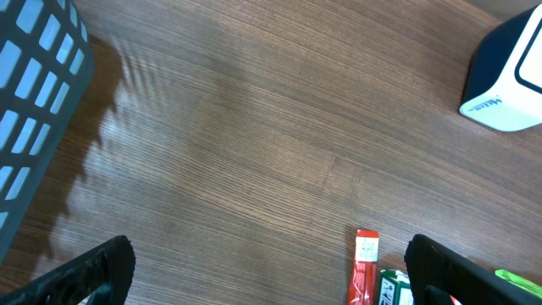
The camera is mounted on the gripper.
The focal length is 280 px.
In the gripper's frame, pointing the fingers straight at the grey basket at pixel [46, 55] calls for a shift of 6.2 in left and 2.0 in up.
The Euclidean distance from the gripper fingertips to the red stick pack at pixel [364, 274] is 9.8 in.
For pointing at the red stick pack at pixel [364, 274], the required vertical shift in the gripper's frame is down.
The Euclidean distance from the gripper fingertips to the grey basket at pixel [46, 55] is 8.3 in.
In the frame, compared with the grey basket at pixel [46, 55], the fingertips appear lower.
